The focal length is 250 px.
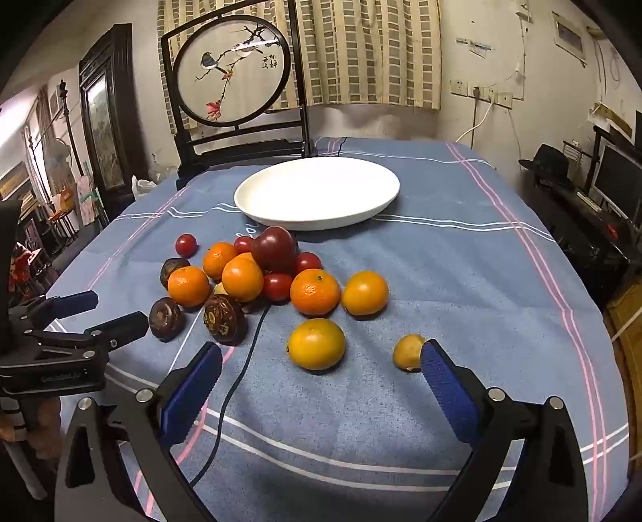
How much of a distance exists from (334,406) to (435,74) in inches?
44.65

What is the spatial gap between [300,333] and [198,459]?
0.125 metres

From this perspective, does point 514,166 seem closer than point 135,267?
No

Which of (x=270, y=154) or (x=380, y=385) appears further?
(x=270, y=154)

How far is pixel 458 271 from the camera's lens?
23.9cm

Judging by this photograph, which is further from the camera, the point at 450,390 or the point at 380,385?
the point at 380,385

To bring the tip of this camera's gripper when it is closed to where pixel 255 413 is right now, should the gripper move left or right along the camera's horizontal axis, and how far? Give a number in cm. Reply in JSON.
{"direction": "left", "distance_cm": 4.9}

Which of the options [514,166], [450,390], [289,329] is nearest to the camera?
[450,390]

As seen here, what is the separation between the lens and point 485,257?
248 mm

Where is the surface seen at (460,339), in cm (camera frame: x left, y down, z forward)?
(-11.6, 5.6, 18.0)

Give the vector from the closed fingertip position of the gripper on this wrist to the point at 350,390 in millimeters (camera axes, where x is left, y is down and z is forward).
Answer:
(-19, 47, 33)

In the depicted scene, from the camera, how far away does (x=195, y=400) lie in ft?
0.250

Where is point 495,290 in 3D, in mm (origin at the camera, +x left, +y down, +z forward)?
(-178, 18, 210)

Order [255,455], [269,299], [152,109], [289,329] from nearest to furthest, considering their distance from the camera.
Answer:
[255,455], [289,329], [269,299], [152,109]

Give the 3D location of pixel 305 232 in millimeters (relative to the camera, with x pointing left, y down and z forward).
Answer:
(22, -52, 315)

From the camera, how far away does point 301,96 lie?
43.6cm

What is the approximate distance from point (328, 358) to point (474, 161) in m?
0.589

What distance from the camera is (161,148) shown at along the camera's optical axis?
1.251 meters

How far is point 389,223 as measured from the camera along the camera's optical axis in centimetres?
32.0

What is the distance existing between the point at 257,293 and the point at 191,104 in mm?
561

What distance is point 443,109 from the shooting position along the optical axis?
870 mm

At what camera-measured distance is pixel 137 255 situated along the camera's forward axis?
31.9 cm

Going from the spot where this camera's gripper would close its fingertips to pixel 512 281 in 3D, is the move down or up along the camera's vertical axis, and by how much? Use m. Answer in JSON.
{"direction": "up", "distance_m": 0.027}

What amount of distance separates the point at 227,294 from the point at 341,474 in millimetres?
175

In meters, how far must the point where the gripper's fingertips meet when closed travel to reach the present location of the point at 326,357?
0.038

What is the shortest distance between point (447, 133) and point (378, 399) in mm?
1237

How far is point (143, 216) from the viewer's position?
0.434 m
